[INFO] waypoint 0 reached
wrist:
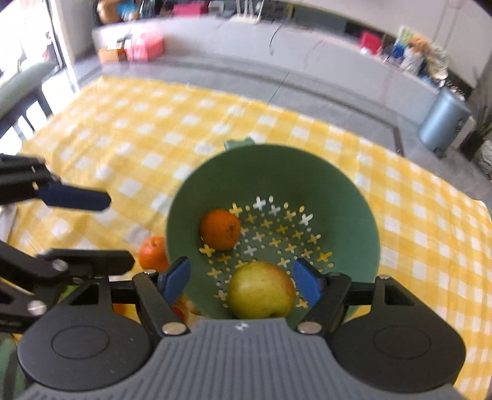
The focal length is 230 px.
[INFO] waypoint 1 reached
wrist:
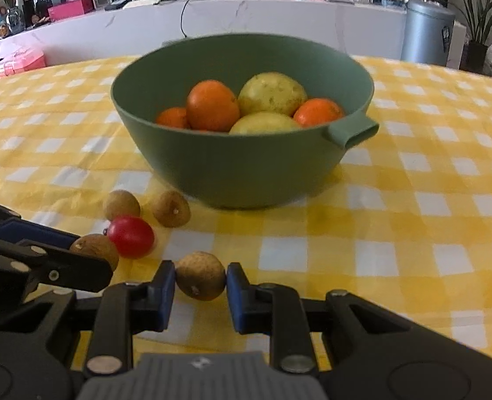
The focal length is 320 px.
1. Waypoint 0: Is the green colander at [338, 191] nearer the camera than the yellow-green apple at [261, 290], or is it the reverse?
the yellow-green apple
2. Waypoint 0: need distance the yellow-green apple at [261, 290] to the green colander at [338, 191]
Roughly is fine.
0.14 meters
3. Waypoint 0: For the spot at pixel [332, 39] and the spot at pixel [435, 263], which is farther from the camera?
the spot at pixel [332, 39]
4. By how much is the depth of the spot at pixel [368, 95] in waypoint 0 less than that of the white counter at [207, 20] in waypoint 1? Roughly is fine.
0.22 meters
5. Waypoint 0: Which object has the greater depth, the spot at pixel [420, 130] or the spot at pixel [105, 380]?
the spot at pixel [420, 130]
